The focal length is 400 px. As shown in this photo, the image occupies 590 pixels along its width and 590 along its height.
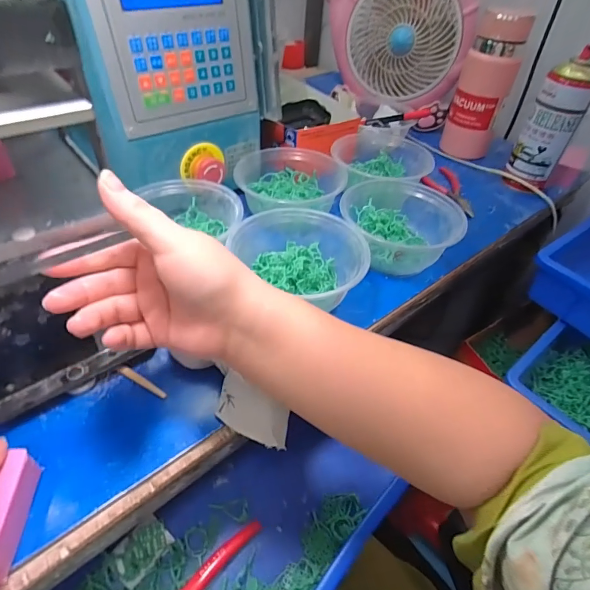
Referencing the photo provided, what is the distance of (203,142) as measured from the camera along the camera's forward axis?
466 mm

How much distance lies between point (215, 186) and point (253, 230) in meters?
0.08

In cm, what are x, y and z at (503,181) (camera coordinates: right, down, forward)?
(32.2, -17.6, 61.6)

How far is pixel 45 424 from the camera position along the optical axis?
0.31 meters

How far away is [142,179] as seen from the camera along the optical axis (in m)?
0.44

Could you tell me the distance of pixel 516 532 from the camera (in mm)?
217

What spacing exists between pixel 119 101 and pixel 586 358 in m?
0.70

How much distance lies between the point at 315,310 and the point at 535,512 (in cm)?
16.1

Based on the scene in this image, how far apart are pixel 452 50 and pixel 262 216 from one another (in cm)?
48.9

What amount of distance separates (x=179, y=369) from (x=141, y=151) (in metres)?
0.24

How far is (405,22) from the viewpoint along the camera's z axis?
638 mm

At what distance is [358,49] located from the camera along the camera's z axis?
0.69 metres

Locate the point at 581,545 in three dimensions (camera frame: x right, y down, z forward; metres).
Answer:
(0.140, 0.122, 0.194)

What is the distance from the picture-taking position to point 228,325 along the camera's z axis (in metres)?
0.23

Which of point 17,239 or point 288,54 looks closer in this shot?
point 17,239

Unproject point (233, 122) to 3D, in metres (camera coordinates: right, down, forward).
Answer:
(-0.074, -0.206, 0.476)

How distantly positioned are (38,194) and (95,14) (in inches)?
7.78

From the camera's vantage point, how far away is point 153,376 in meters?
0.35

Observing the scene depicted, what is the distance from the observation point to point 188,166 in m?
0.47

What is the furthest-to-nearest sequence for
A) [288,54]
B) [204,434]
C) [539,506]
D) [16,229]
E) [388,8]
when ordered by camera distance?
[288,54], [388,8], [204,434], [16,229], [539,506]

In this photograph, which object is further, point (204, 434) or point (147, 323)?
point (204, 434)

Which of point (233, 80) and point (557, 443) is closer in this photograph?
point (557, 443)

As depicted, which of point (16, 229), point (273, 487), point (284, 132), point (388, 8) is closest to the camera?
point (16, 229)
